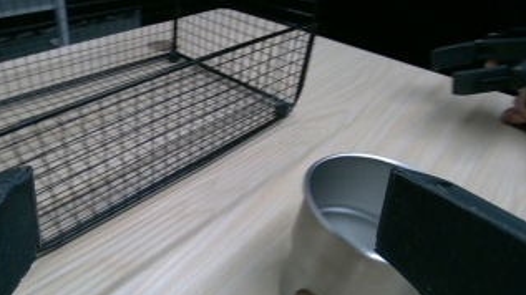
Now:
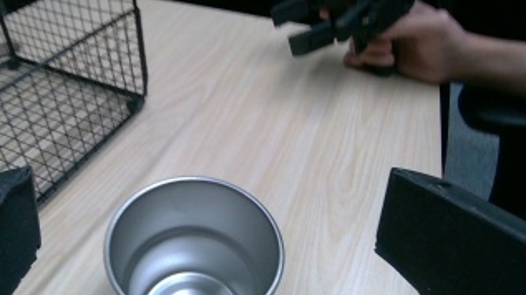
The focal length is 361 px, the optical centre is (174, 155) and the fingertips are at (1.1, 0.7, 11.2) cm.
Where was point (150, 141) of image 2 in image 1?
[294, 143]
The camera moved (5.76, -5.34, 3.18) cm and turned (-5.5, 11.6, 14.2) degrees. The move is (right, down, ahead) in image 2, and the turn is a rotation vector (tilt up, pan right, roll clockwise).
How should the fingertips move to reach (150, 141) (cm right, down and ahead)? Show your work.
Same point in image 1: (294, 143)
Lens distortion: small
Without the rotation = (294, 143) rotated by (5.5, -11.6, -14.2) degrees = (208, 90)
Parallax in x = 208 - 150 = 58 px
Pixels from centre = 208 - 174 = 34 px
Depth = (focal length × move right - pixels from centre × move ahead) / parallax = (361 × 5.76 - 34 × 3.18) / 58 = (2079.36 - 108.12) / 58 = 1971.24 / 58 = 34.0 cm
Right of the camera = (x - centre x) × depth / focal length = (150 - 174) × 34.0 / 361 = -2.3 cm
Down from the camera = (y - centre y) × depth / focal length = (141 - 155) × 34.0 / 361 = -1.3 cm
Offset = (right, down, depth) - fingertips = (-2.3, -1.3, 34.0) - (1.1, 0.7, 11.2) = (-3.4, -2.0, 22.8) cm
Between the fingers? no
